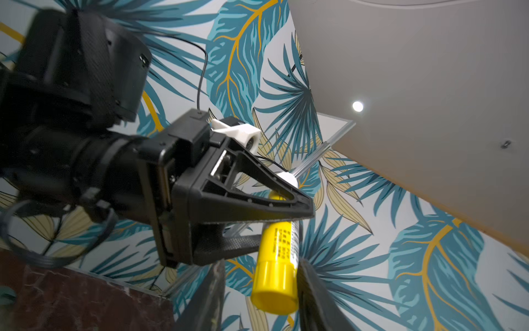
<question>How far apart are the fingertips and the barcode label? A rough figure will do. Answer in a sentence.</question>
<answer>The separation between the fingertips and the barcode label measures 3 centimetres.</answer>
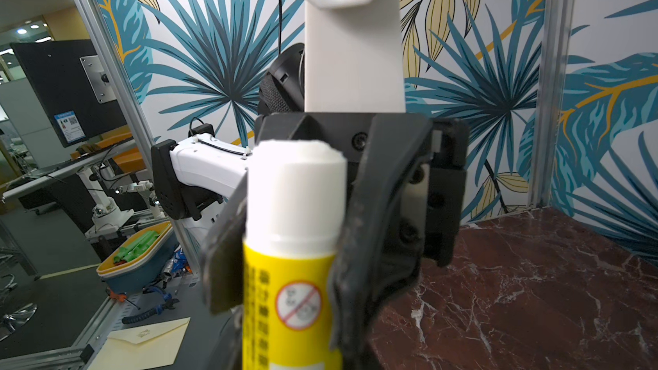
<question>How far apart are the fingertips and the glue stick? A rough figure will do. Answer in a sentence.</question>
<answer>The separation between the fingertips and the glue stick measures 5 centimetres.</answer>
